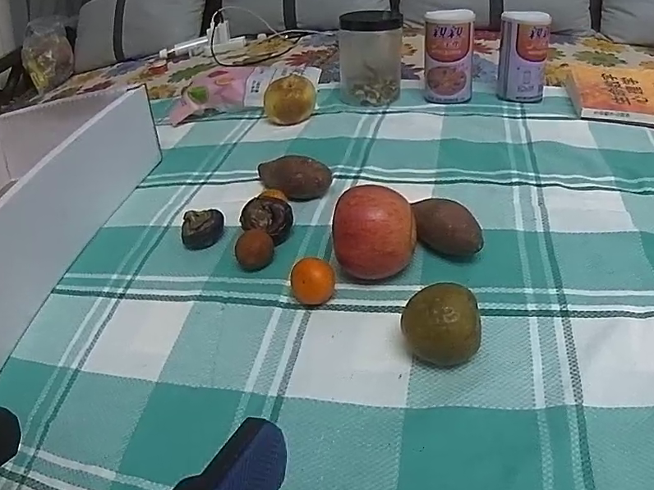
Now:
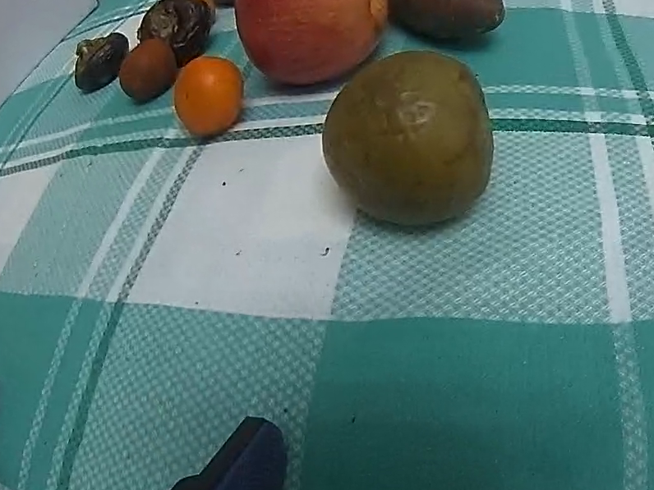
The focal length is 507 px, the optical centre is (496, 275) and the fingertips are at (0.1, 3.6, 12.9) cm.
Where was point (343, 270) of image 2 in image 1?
[410, 385]
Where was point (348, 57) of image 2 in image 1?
[397, 267]
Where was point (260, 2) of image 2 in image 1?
[353, 236]
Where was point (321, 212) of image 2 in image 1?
[393, 356]
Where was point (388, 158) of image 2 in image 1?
[438, 336]
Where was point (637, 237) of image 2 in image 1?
[550, 371]
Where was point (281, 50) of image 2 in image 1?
[360, 262]
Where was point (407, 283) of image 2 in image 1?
[443, 392]
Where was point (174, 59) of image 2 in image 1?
[272, 243]
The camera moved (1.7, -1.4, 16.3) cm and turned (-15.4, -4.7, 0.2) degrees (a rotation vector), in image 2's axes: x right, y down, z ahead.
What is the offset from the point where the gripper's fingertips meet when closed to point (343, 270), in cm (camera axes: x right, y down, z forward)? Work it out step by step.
Match in image 1: (410, 385)
Lens distortion: small
Corrected for the turn = (410, 385) rotated by (15.4, 4.7, -0.2) degrees = (454, 247)
Shift in x = 454 - 343 = 111 px
Pixels from centre = 454 - 496 = -42 px
Depth = (focal length * move right - pixels from centre * move ahead) / shift = (507 * 1.7 - (-42) * 16.3) / 111 = (861.9 - (-684.6)) / 111 = 1546.5 / 111 = 13.9 cm
Right of the camera ~ -4.4 cm
Down from the camera ~ -0.1 cm
From the fingertips = (right, down, depth) - fingertips = (-4.4, -0.1, 13.9) - (0.1, 3.6, 12.9) = (-4.5, -3.7, 1.0) cm
Would the fingertips close on that exact spot? no
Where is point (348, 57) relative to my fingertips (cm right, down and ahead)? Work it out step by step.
Match in image 1: (397, 267)
Lens distortion: too large to triangulate
Depth ~ 18.0 cm
Right of the camera ~ -5.8 cm
Down from the camera ~ -8.6 cm
From the fingertips = (right, down, depth) - fingertips = (-5.8, -8.6, 18.0) - (0.1, 3.6, 12.9) = (-5.9, -12.2, 5.1) cm
Would the fingertips close on that exact spot? no
